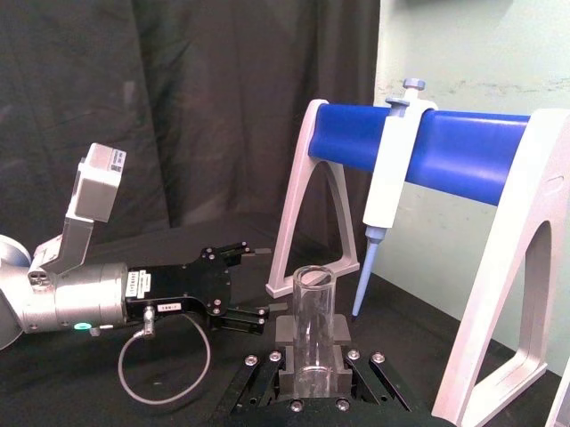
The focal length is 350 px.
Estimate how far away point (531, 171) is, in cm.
23.9
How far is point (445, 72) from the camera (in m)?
0.689
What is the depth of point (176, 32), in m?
0.628
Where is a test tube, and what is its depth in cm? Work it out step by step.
Location: (313, 280)
Endpoints: (294, 331), (332, 331)
Span in pixels = 332 - 294 = 38 px
True span ≈ 1.5 cm
Distance from the camera = focal length * true span / span in pixels = 350 * 1.5 / 38 = 13.8 cm
